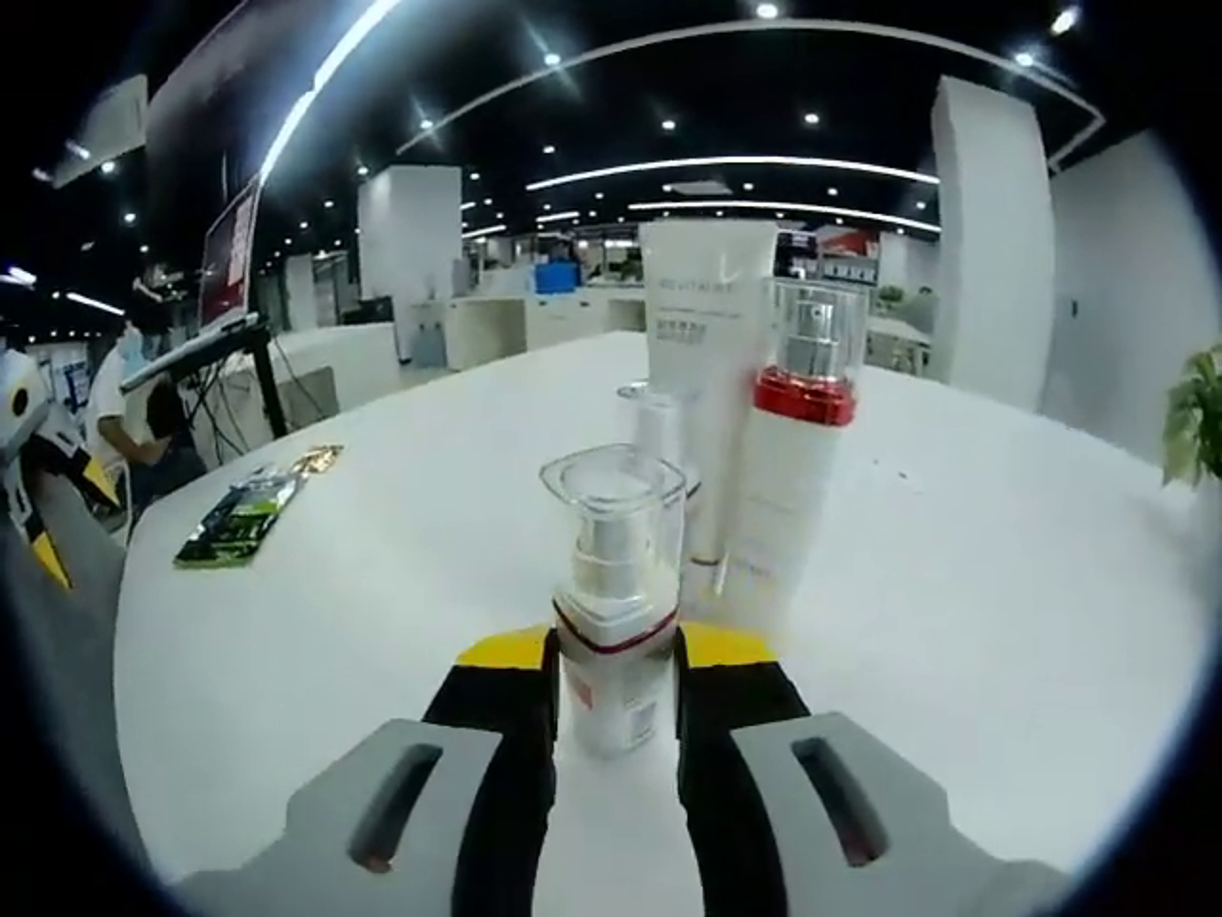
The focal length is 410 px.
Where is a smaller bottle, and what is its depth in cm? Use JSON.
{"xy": [652, 413], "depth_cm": 14.7}
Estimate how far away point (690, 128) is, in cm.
331.1
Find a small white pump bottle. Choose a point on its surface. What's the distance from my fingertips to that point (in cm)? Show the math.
Where the fingertips would meet: at (647, 617), depth ≈ 12.8 cm
Small white pump bottle: at (615, 612), depth ≈ 9.3 cm
Ahead = object depth - fingertip depth = 9.3 - 12.8 = -3.5 cm
Right of the fingertips ≈ -1.1 cm
Down from the fingertips ≈ -1.6 cm
Straight-line distance = sqrt(ahead^2 + right^2 + down^2) = sqrt((-3.5)^2 + (-1.1)^2 + (-1.6)^2) = 4.0 cm
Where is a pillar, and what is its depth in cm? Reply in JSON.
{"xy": [411, 249], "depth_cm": 379.7}
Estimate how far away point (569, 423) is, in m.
0.46
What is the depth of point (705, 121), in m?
3.10
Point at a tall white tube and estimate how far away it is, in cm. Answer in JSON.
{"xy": [707, 344], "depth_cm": 15.0}
